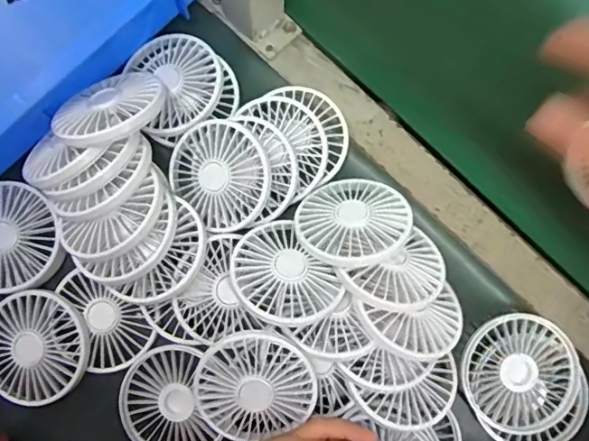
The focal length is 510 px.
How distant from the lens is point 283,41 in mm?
439

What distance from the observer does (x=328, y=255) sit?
14.53 inches

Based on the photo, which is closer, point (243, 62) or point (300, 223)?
point (300, 223)

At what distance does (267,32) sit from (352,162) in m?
0.134

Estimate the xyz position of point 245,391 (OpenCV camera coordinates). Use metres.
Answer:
(-0.035, 0.122, 0.361)

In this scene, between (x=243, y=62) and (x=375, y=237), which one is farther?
(x=243, y=62)

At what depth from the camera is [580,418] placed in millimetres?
398

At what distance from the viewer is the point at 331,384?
401 mm

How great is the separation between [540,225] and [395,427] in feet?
0.669

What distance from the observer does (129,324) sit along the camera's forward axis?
406 millimetres

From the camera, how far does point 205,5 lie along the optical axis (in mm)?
442

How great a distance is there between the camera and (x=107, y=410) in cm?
41.9

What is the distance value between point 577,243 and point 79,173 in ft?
1.268

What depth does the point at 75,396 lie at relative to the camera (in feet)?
1.318

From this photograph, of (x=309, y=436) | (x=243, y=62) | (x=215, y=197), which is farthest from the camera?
(x=243, y=62)

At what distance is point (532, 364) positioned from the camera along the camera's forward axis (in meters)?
0.395

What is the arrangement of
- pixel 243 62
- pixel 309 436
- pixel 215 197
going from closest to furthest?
1. pixel 309 436
2. pixel 215 197
3. pixel 243 62

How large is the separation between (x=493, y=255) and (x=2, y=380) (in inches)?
16.03

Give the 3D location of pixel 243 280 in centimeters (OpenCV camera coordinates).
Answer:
(-3.8, 4.4, 37.5)

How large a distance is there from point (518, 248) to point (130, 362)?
12.96 inches

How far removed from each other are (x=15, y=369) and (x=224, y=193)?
215 millimetres

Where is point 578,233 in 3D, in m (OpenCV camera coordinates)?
(0.224, 0.010, 0.408)

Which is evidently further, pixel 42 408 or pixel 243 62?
pixel 243 62
